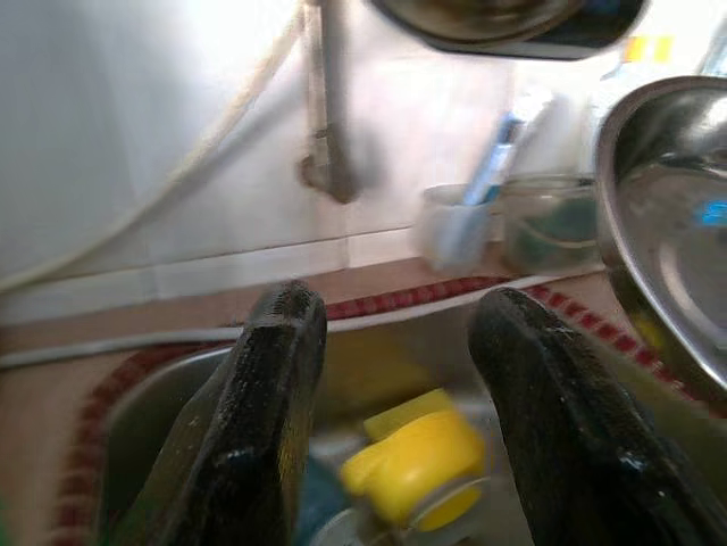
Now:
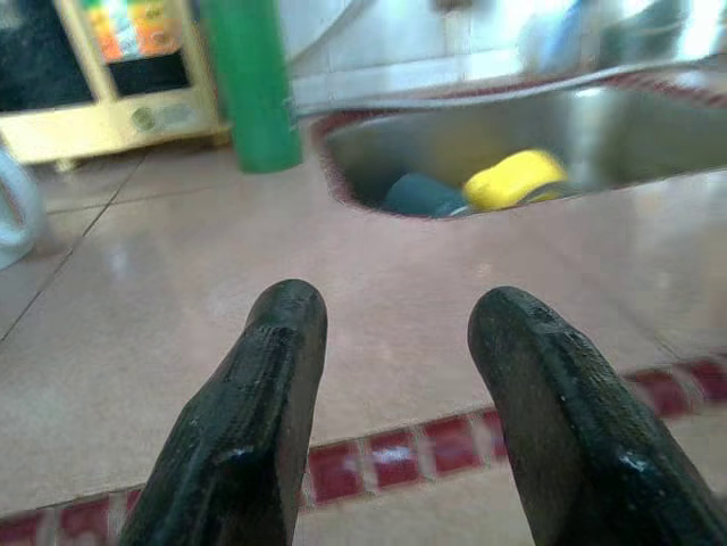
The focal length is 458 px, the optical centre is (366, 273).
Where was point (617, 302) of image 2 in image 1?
out of view
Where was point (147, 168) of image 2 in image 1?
out of view
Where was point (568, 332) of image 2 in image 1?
on the gripper
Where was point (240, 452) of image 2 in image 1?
on the gripper
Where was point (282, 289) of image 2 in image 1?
on the gripper
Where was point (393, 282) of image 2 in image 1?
out of view
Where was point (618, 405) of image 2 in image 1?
on the gripper
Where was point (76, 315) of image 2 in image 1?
out of view
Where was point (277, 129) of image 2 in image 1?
out of view
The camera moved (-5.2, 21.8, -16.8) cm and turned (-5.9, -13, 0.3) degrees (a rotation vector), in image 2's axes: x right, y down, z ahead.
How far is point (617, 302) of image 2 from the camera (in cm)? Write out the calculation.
In image 1: out of view, so can't triangulate
Depth ≈ 19.9 cm
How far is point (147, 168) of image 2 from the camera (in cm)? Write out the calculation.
In image 1: out of view, so can't triangulate
Depth ≈ 44.3 cm
